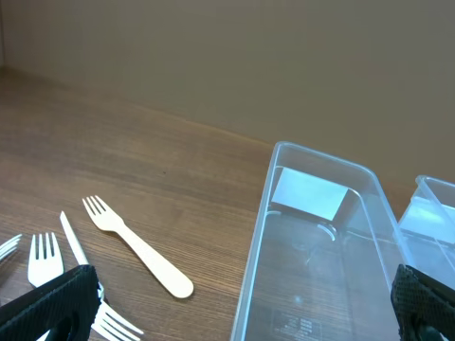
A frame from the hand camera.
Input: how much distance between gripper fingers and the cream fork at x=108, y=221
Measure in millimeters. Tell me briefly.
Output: 278 millimeters.
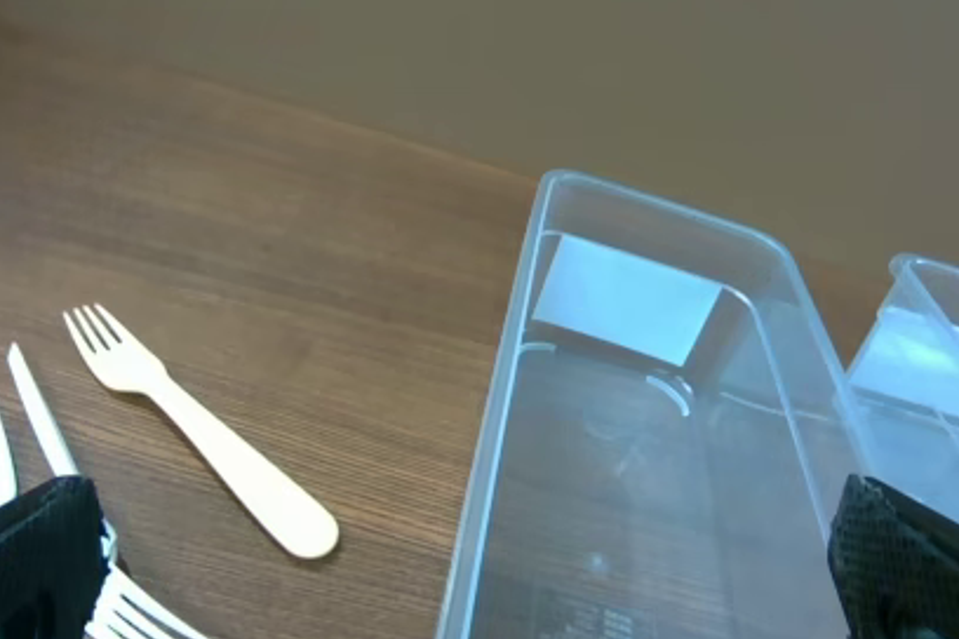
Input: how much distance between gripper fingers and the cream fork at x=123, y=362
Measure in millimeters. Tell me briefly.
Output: 281 millimeters.
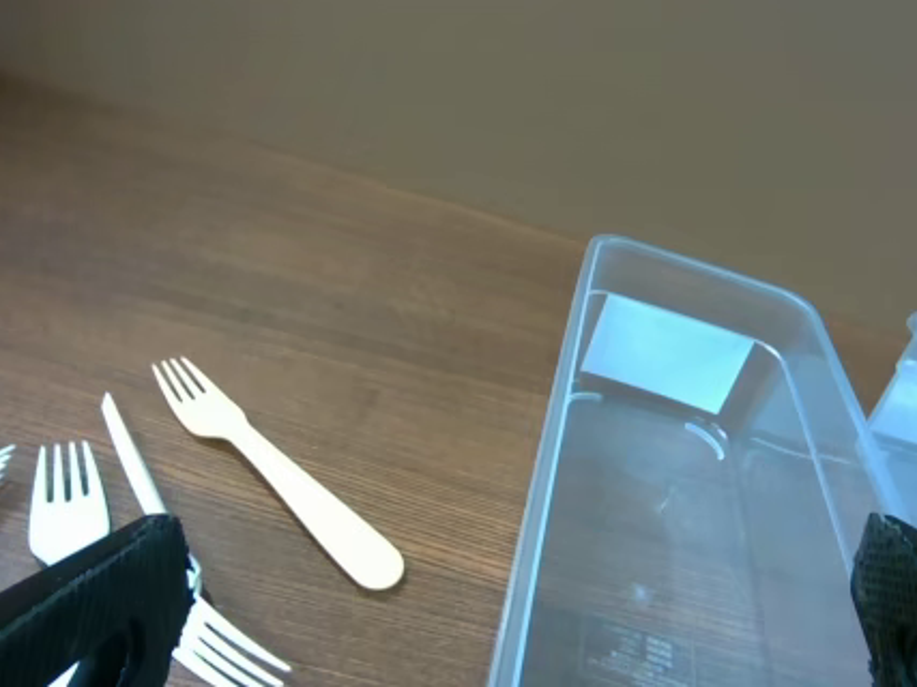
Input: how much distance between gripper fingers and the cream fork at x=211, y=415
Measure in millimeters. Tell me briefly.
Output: 278 millimeters.
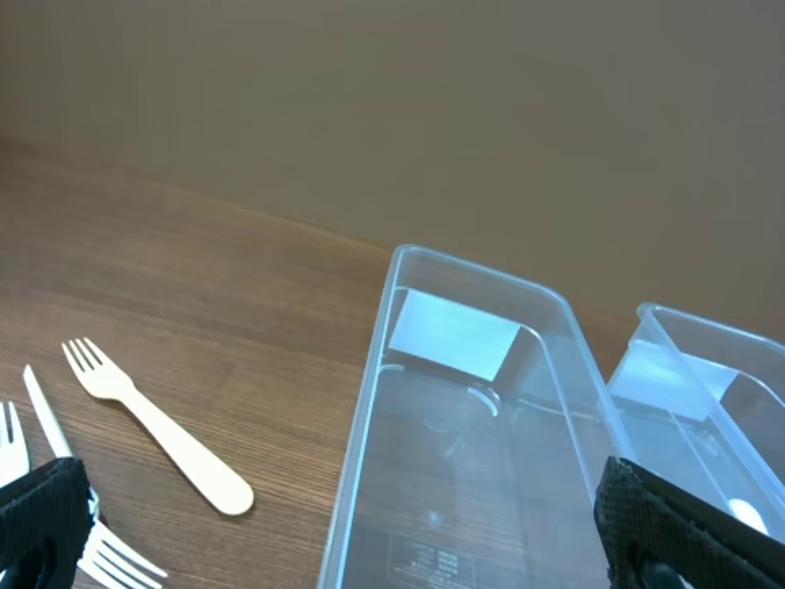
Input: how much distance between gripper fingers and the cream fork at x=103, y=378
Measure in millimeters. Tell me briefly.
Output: 281 millimeters.
